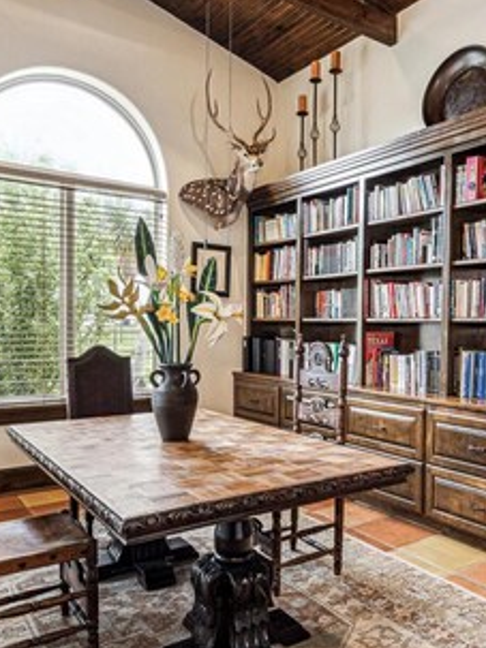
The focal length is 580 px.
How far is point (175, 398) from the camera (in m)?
2.271
